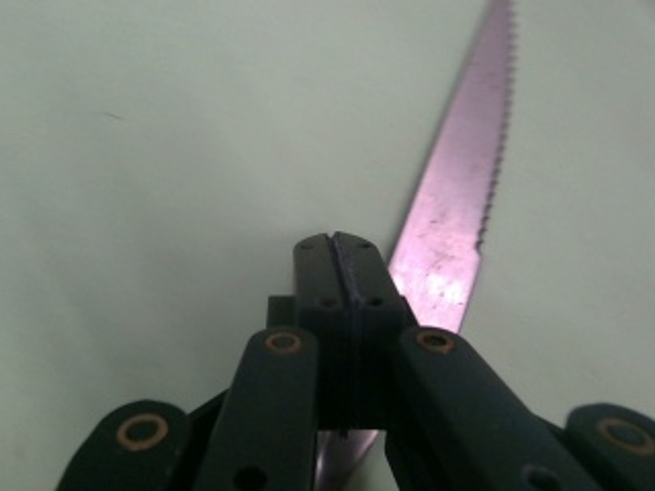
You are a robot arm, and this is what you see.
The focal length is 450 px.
Prompt: Depth of the tray near (62, 205) from the viewer?
(A) 2 inches
(B) 8 inches
(C) 4 inches
Response: (C) 4 inches

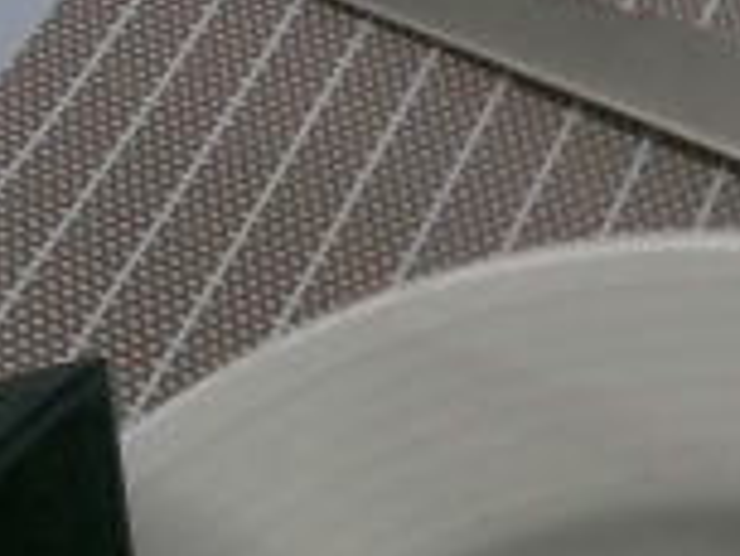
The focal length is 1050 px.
Prompt: Depth of the surface at (379, 418) from the viewer? I need it in inches.
Response: 5 inches

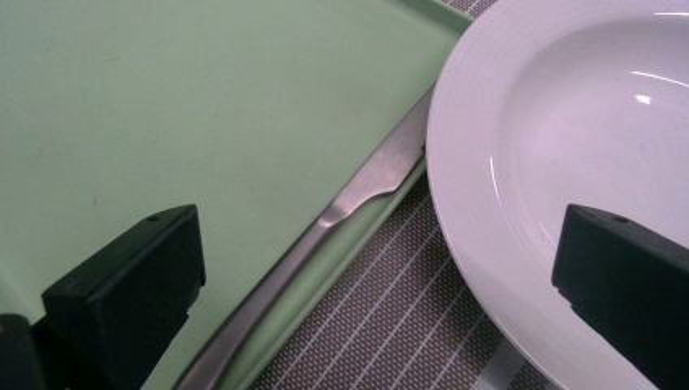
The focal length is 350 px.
Prompt: Depth of the knife near (342, 208) from the viewer?
(A) 13 inches
(B) 7 inches
Response: (B) 7 inches

